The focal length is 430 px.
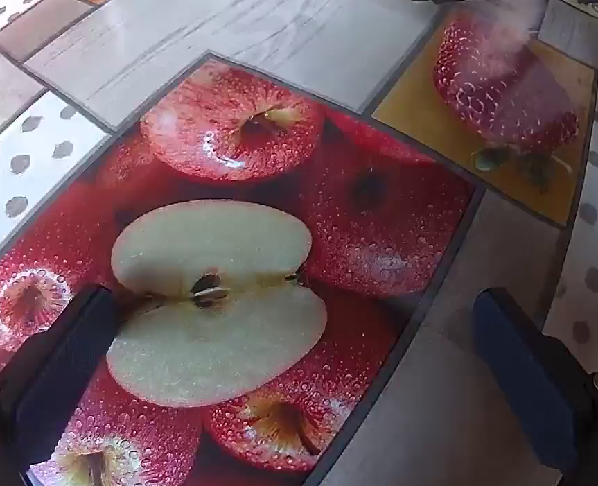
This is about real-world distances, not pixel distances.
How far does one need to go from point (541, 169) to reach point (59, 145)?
7.24 inches

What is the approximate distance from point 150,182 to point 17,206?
2.14 inches

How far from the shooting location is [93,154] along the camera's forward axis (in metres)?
0.143

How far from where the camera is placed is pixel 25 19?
0.623ft

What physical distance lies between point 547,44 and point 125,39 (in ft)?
0.682

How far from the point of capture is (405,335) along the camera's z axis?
0.117 m

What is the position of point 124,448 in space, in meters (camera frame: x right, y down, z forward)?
(-0.047, 0.058, 0.102)

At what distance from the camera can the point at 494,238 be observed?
12.8cm

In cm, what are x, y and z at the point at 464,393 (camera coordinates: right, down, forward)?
(4.5, 4.3, 10.7)

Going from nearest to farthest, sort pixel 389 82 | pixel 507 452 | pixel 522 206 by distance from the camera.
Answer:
pixel 507 452 < pixel 522 206 < pixel 389 82

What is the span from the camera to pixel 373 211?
13.4 centimetres

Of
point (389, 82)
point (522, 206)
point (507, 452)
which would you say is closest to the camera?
point (507, 452)

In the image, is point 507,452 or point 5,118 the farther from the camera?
point 5,118

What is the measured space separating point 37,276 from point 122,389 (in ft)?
0.159

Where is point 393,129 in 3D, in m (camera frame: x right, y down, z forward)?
(0.034, -0.040, 0.148)

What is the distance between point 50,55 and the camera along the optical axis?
0.172m

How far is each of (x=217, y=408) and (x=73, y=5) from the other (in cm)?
22.1

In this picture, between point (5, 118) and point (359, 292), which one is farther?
point (5, 118)

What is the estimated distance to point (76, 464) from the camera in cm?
9.8

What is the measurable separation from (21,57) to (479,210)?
0.224 meters

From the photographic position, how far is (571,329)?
4.48 inches

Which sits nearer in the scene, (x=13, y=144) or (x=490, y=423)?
(x=490, y=423)

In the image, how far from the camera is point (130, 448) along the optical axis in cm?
10.2
